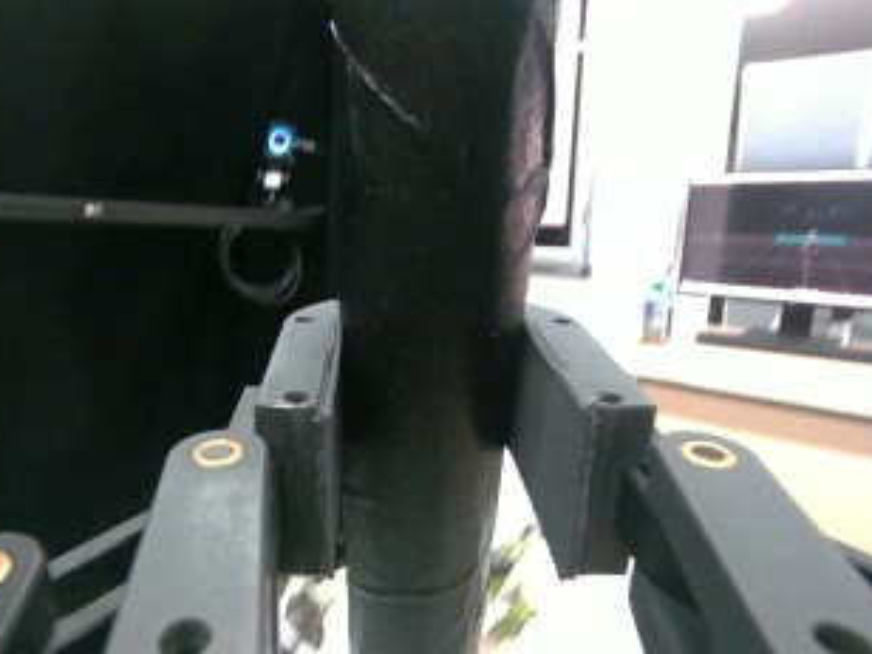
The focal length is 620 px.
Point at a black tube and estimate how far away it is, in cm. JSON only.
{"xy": [445, 38], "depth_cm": 7.0}
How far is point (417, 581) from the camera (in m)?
0.102
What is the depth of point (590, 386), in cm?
7.8
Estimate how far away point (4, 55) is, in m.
1.124
